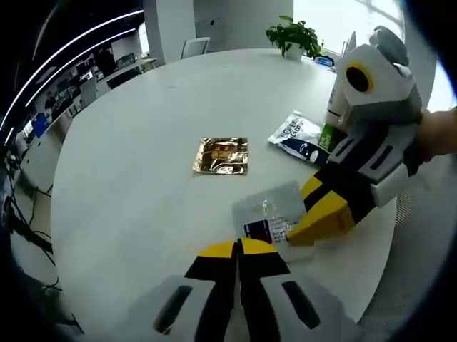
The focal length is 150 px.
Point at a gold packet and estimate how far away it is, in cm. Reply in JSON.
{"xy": [221, 156], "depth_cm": 18.5}
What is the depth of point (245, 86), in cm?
33.4
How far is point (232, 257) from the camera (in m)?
0.081
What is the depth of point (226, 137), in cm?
20.7
